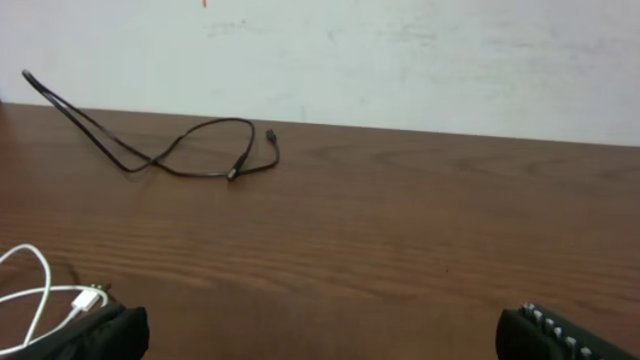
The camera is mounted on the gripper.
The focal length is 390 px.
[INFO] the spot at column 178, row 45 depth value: 56.6 cm
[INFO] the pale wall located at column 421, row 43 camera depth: 54.6 cm
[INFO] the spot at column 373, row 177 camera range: 48.0 cm
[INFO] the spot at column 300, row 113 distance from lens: 60.5 cm
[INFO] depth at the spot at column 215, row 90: 59.5 cm
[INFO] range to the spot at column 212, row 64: 57.6 cm
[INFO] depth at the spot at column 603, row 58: 54.1 cm
